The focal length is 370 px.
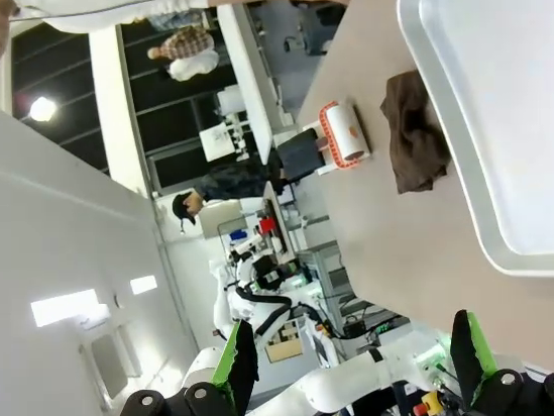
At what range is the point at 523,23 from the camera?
24.7cm

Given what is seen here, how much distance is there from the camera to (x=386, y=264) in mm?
772

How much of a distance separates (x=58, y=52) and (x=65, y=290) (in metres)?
4.68

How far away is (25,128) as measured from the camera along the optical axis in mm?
2459

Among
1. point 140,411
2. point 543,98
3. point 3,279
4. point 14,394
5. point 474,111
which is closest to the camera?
point 140,411

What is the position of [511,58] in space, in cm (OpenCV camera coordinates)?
(22.1, -14.4, 28.0)

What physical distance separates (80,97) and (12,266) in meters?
4.27

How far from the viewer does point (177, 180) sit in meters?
5.94

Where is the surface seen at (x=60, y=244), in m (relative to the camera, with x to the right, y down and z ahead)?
(-1.752, 0.286, 2.612)

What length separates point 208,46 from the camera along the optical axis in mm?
4824

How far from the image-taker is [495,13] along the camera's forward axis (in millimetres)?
274

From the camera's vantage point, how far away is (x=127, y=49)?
5.72m

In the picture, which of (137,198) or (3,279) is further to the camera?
(137,198)

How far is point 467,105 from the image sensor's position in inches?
14.68

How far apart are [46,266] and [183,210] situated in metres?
1.15

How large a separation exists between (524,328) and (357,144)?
0.44 meters

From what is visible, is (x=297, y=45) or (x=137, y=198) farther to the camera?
(x=137, y=198)

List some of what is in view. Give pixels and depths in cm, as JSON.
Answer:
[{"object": "cloth", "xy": [414, 131], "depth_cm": 46.1}]
